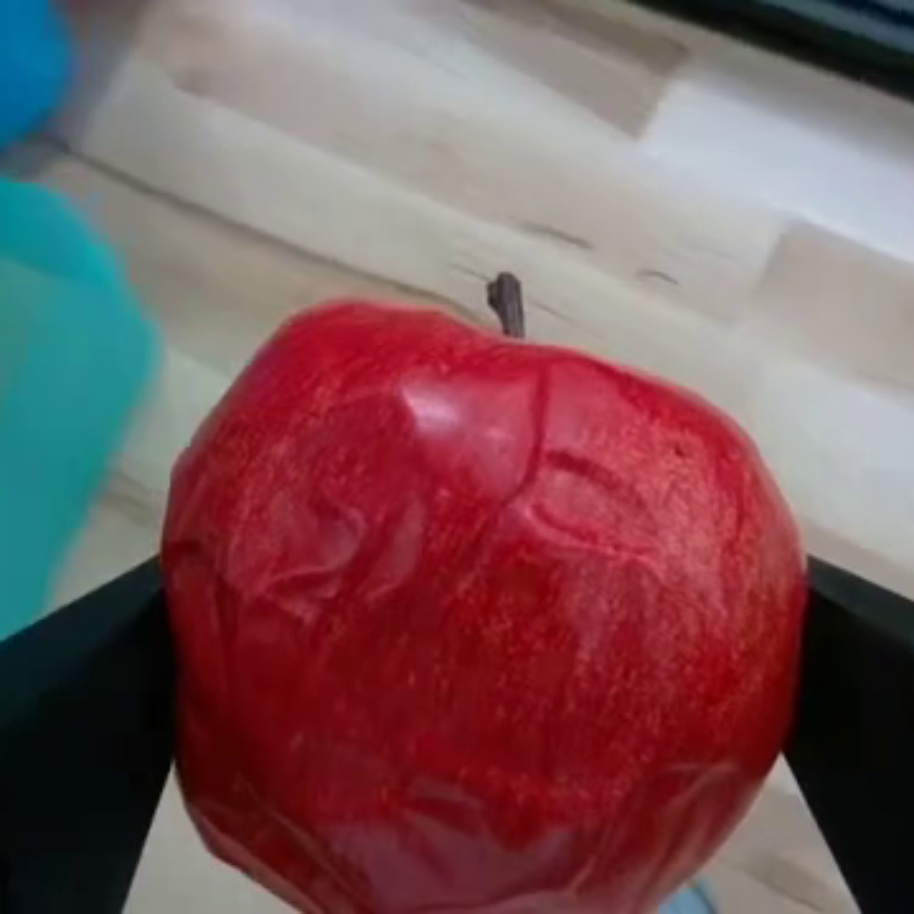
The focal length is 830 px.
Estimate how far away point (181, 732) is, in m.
0.088
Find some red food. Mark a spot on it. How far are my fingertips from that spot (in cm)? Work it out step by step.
Where the fingertips would meet: pixel (486, 593), depth ≈ 10.9 cm
Red food: pixel (483, 557), depth ≈ 7.5 cm
Ahead = object depth - fingertip depth = 7.5 - 10.9 = -3.4 cm
Right of the fingertips ≈ -0.4 cm
Down from the fingertips ≈ -0.9 cm
Total distance = √(ahead² + right² + down²) = √((-3.4)² + (-0.4)² + (-0.9)²) = 3.5 cm
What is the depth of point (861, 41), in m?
0.259
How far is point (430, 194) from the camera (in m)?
0.282
